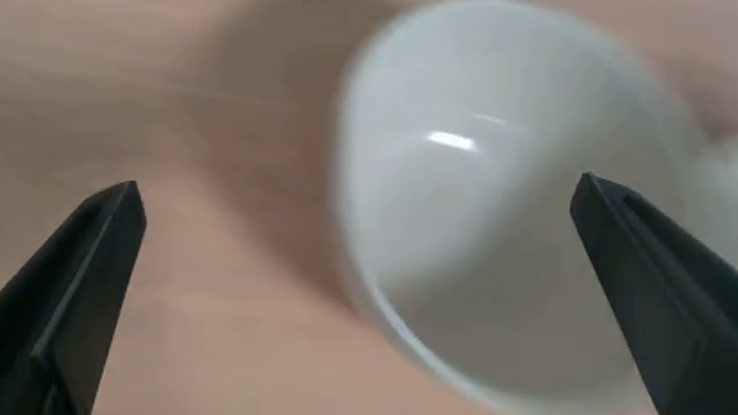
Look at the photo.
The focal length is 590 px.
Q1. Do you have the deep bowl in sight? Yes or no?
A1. Yes.

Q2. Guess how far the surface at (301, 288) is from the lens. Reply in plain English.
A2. 200 mm.

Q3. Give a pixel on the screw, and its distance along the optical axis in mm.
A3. I don't see any screw in this image.

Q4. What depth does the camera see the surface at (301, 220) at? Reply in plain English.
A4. I'd say 210 mm.

